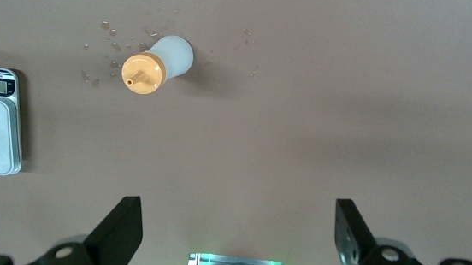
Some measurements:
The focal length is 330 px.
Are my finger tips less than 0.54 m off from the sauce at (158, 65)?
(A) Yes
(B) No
A
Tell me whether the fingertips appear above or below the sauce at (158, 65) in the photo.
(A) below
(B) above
A
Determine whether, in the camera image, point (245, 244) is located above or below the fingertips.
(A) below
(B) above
A
